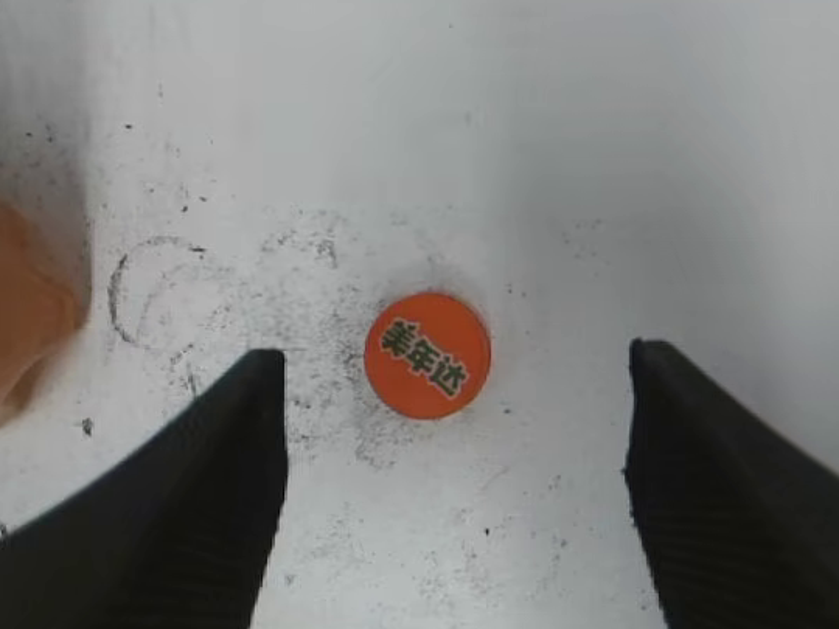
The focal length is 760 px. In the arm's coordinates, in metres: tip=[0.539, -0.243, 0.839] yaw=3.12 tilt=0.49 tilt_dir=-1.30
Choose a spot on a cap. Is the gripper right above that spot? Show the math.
Cap: pixel (428, 354)
Going straight down, the gripper lands at: (489, 367)
Gap right in the image ≈ -0.014 m
Gap up in the image ≈ 0.004 m
Image right, in the arm's axes = (cos(yaw), sin(yaw)) = (cos(3.12), sin(3.12)) = (-1.000, 0.022)
Image up, in the arm's axes = (-sin(yaw), cos(yaw)) = (-0.022, -1.000)
Move = gap right × image right + gap up × image up = -0.014 × (-1.000, 0.022) + 0.004 × (-0.022, -1.000) = (0.014, -0.004) m
Goal = tip + move = (0.539, -0.243) + (0.014, -0.004) = (0.553, -0.247) m
Length of the move = √(0.014² + (-0.004)²) = 0.015 m
Lined up (within 0.02 m)? 0.015 < 0.02, so yes
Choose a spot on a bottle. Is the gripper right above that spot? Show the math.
Bottle: pixel (11, 314)
Going straight down, the gripper lands at: (489, 367)
Gap right in the image ≈ -0.104 m
Gap up in the image ≈ 0.013 m
Image right, in the arm's axes = (cos(yaw), sin(yaw)) = (cos(3.12), sin(3.12)) = (-1.000, 0.022)
Image up, in the arm's axes = (-sin(yaw), cos(yaw)) = (-0.022, -1.000)
Move = gap right × image right + gap up × image up = -0.104 × (-1.000, 0.022) + 0.013 × (-0.022, -1.000) = (0.104, -0.015) m
Goal = tip + move = (0.539, -0.243) + (0.104, -0.015) = (0.643, -0.258) m
Length of the move = √(0.104² + (-0.015)²) = 0.105 m
Lined up (within 0.02 m)? 0.105 ≥ 0.02, so no
